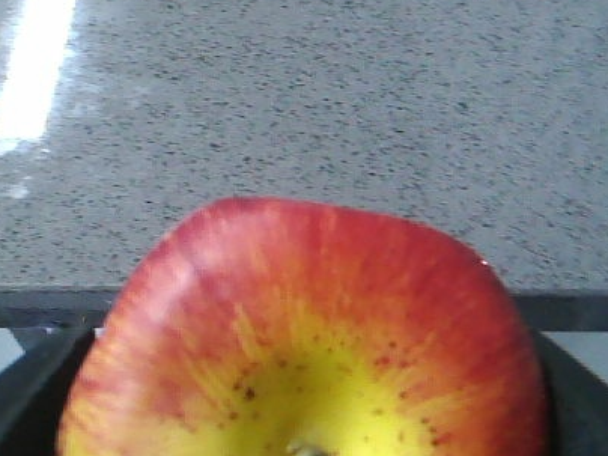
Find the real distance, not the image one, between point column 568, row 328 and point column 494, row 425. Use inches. 11.4 inches
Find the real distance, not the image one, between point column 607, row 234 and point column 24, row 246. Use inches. 10.8 inches
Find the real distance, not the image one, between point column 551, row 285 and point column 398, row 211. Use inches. 3.0 inches
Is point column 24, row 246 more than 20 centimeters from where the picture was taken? yes
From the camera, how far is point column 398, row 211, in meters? 0.348 meters
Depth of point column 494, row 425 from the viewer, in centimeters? 9.4 centimeters
